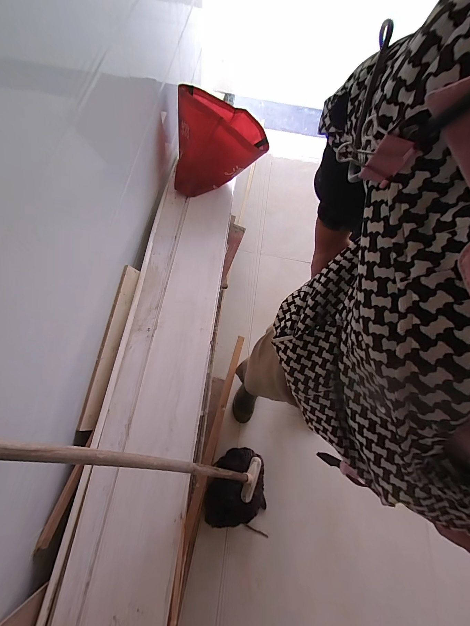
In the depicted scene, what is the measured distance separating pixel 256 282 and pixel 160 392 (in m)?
0.85

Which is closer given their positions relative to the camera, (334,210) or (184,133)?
(334,210)

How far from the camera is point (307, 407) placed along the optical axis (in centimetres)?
35.0

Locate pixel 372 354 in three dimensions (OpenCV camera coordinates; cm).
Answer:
(9.8, 2.8, 20.6)

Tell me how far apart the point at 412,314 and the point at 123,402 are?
866mm

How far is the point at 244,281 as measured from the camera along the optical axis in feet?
4.85

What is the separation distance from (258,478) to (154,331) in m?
0.69

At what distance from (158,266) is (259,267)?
65.0 cm

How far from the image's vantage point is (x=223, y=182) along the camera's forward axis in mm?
1277

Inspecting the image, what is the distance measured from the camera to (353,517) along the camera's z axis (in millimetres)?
1195

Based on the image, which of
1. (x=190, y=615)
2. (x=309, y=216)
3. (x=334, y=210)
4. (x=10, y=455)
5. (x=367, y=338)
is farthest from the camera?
(x=309, y=216)

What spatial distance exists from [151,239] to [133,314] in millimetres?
349

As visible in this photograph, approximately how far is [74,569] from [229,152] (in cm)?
153.1

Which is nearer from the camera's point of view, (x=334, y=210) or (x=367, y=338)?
(x=367, y=338)

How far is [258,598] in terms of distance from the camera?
3.688 ft

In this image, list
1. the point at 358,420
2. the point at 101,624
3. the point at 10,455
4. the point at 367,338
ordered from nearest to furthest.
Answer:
the point at 367,338
the point at 358,420
the point at 10,455
the point at 101,624

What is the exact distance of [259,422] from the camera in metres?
1.23

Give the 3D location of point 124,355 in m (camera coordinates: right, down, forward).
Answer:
(-0.388, 0.140, 0.889)

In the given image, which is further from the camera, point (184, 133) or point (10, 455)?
point (184, 133)

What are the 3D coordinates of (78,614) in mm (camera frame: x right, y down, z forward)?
(-384, 724, 657)

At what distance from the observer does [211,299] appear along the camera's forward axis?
1.04m

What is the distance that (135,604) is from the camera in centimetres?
68.7

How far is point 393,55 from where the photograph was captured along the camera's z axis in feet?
0.71
